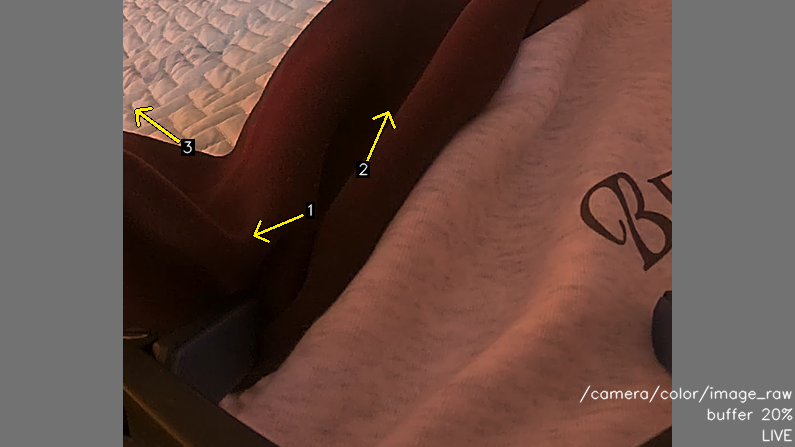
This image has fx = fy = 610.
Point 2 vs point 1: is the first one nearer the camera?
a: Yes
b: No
b
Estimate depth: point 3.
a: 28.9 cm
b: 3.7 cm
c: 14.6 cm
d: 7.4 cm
a
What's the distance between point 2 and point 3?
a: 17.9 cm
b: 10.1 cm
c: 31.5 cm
a
